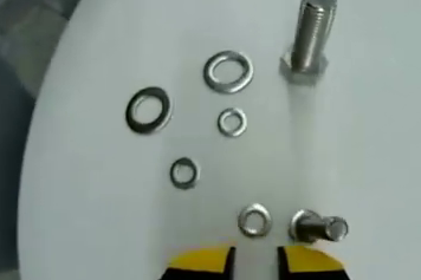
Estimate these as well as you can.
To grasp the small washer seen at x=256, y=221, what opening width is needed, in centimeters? Around 1.9 centimeters
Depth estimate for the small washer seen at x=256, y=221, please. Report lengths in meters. Around 0.137 meters
